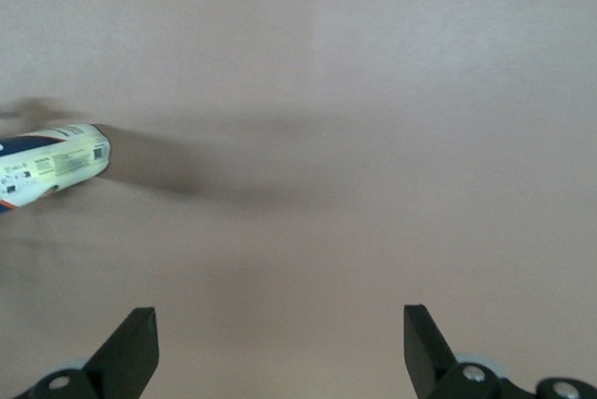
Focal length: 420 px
* **the can target offset from the gripper tips:** 290 mm left, 16 mm up, 259 mm forward
